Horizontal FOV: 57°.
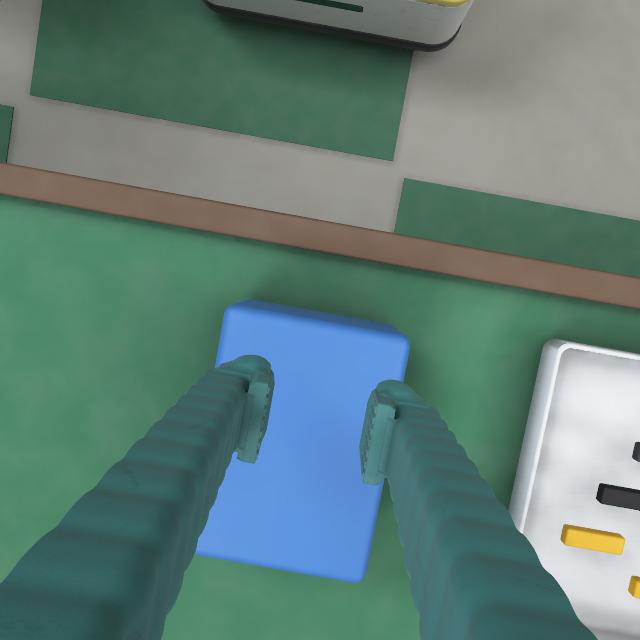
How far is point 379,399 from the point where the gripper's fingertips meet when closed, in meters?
0.041

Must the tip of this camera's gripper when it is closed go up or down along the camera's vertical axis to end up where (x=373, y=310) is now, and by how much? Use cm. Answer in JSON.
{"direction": "up", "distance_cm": 5.7}

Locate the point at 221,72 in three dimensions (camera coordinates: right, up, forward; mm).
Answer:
(-204, 513, 1224)

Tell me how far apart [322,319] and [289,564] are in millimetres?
172

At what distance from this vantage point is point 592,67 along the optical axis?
1.225 m

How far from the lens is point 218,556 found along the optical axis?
41.2 cm

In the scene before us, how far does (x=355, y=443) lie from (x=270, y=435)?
58mm

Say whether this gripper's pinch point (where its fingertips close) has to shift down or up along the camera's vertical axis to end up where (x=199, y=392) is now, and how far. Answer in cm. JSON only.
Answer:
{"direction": "up", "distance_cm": 2.0}

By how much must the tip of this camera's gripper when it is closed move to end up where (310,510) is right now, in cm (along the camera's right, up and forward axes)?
(-0.5, -8.3, 10.9)

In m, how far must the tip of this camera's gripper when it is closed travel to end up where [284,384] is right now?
0.104

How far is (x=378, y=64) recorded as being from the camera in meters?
1.221

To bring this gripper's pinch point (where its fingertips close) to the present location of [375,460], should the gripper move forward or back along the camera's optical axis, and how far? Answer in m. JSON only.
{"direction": "back", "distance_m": 0.032}

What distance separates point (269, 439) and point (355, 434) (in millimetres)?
59

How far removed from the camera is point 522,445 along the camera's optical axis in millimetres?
489

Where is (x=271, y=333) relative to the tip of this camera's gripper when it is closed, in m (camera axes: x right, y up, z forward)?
(-0.031, 0.040, 0.099)

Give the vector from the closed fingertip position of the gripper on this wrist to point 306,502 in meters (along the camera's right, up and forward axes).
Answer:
(-0.008, -0.077, 0.108)

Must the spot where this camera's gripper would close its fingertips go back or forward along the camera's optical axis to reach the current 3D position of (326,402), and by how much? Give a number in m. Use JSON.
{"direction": "forward", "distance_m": 0.103}

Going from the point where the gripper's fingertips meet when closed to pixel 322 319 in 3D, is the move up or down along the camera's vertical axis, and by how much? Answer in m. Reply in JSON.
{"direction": "up", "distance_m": 0.049}

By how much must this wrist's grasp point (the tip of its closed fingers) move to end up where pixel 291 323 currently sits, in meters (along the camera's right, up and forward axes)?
(-0.018, 0.047, 0.099)

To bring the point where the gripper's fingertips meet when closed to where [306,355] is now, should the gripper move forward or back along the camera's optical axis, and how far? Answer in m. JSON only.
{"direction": "forward", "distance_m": 0.100}
